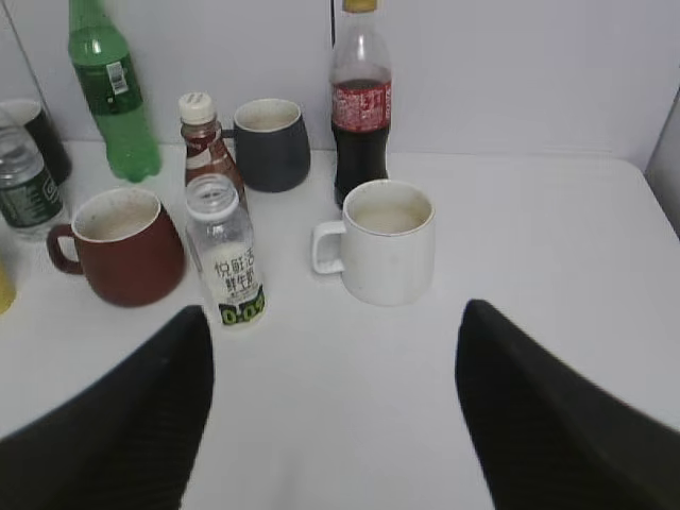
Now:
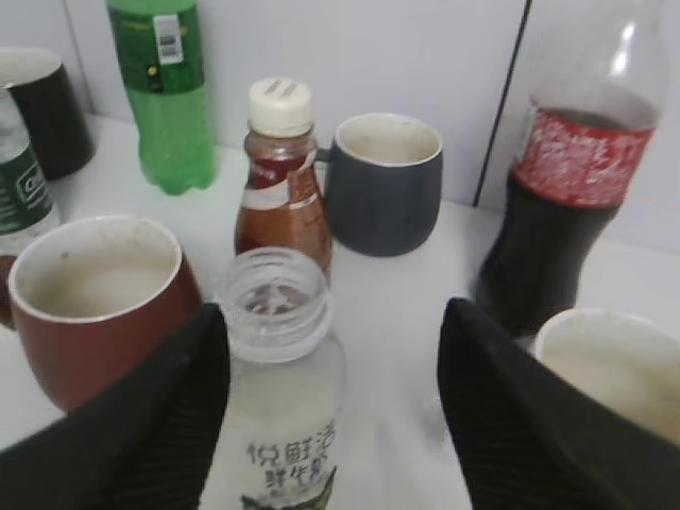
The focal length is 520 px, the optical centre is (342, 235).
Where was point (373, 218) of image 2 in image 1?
[268, 166]
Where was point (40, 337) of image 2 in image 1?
[98, 252]
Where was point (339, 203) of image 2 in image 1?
[246, 161]
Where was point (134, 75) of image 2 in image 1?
[98, 106]
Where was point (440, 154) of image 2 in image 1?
[300, 118]
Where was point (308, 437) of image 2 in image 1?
[240, 255]
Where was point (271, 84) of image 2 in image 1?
[189, 96]
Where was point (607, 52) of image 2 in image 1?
[354, 49]
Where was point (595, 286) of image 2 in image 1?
[412, 180]
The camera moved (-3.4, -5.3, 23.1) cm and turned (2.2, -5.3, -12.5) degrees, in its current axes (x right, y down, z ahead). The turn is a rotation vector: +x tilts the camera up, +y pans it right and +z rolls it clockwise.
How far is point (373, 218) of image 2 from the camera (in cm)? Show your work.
Match in image 1: (268, 166)
Lens distortion: small
Without the rotation = (268, 166) rotated by (-2.2, 5.3, 12.5) degrees = (331, 178)
Parallax in x = 331 - 373 = -42 px
Pixels from centre = 331 - 342 = -11 px
Depth = (focal length × move right - pixels from centre × move ahead) / parallax = (520 × (-3.4) - (-11) × 23.1) / (-42) = (-1768 - (-254.1)) / (-42) = -1513.9 / (-42) = 36.0 cm
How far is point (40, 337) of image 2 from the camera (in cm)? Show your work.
Match in image 1: (98, 252)
Lens distortion: small
Without the rotation = (98, 252) rotated by (-2.2, 5.3, 12.5) degrees = (154, 225)
Parallax in x = 154 - 40 = 114 px
Pixels from centre = 154 - 342 = -188 px
Depth = (focal length × move right - pixels from centre × move ahead) / parallax = (520 × (-3.4) - (-188) × 23.1) / 114 = (-1768 - (-4342.8)) / 114 = 2574.8 / 114 = 22.6 cm
